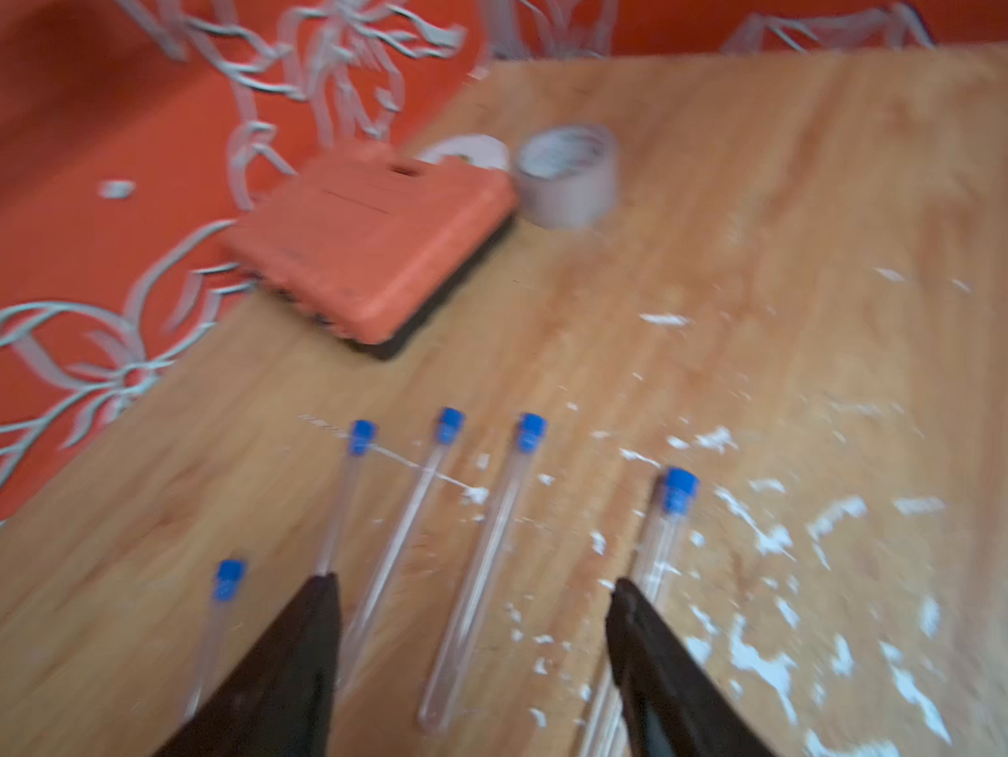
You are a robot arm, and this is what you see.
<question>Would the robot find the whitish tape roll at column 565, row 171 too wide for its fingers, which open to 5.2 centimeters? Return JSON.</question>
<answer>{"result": true}</answer>
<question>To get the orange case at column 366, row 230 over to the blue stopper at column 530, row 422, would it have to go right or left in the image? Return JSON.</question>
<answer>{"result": "right"}</answer>
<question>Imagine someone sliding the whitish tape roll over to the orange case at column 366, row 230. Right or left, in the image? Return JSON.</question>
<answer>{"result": "left"}</answer>
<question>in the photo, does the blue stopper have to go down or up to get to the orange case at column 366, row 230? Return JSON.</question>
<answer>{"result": "up"}</answer>
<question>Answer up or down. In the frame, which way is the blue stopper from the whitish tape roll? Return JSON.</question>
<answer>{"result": "down"}</answer>
